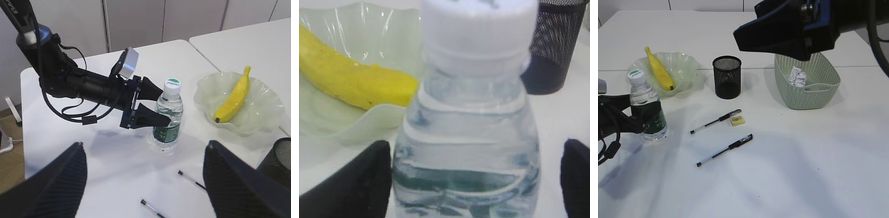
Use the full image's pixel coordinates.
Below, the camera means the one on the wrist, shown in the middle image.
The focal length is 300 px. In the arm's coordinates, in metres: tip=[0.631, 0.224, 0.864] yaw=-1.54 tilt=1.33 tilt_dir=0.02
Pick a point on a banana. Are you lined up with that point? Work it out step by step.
Banana: pixel (335, 73)
Spot straight below the gripper: (477, 161)
Offset right in the image ≈ -0.126 m
Offset up in the image ≈ 0.159 m
Image right, in the arm's axes = (cos(yaw), sin(yaw)) = (cos(-1.54), sin(-1.54)) = (0.031, -1.000)
Image up, in the arm's axes = (-sin(yaw), cos(yaw)) = (1.000, 0.031)
Move = offset right · image right + offset up · image up = -0.126 · (0.031, -1.000) + 0.159 · (1.000, 0.031) = (0.155, 0.131) m
Target = tip + move = (0.631, 0.224) + (0.155, 0.131) = (0.786, 0.355) m
Length of the move = √(0.155² + 0.131²) = 0.203 m
Lined up (within 0.02 m)? 0.203 ≥ 0.02, so no
